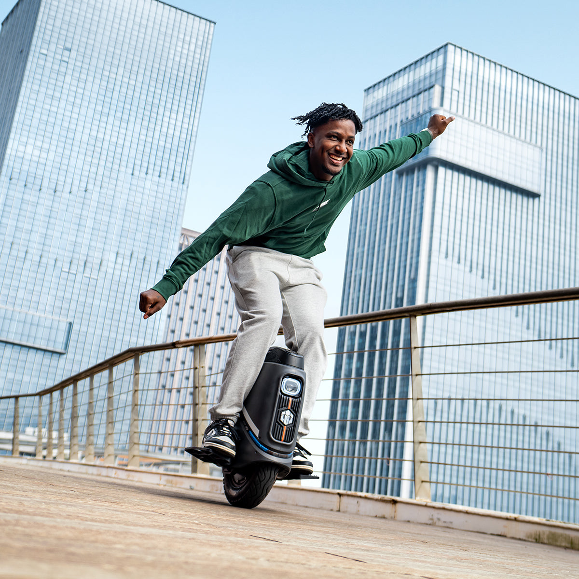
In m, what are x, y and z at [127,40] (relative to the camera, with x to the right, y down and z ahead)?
(-14.29, -21.94, 56.16)

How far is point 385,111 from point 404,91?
108 inches

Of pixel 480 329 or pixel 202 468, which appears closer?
pixel 202 468

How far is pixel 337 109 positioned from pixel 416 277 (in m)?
53.6

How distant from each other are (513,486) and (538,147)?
33.7 m

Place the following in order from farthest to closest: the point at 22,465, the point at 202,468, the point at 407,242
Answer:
the point at 407,242, the point at 22,465, the point at 202,468

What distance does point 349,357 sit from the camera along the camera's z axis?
55469 mm

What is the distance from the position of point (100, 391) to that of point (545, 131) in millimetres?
50332

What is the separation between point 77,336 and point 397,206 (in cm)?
3076

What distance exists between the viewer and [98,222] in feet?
166

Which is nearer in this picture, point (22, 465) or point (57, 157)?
point (22, 465)

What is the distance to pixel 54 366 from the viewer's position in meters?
48.8

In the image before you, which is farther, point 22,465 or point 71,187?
point 71,187

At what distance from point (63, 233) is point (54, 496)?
51453mm

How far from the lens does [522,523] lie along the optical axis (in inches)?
88.3

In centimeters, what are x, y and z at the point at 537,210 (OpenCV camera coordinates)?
(2378, -760, 6112)

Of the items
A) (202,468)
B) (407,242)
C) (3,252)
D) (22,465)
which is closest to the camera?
(202,468)

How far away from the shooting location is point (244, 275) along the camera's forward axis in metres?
2.00

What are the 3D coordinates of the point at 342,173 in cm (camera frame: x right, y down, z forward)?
(18, -39, 216)

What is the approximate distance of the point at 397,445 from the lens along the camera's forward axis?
48.4m

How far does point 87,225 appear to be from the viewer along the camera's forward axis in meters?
50.3

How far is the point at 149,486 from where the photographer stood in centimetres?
304

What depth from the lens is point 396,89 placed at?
6581 cm
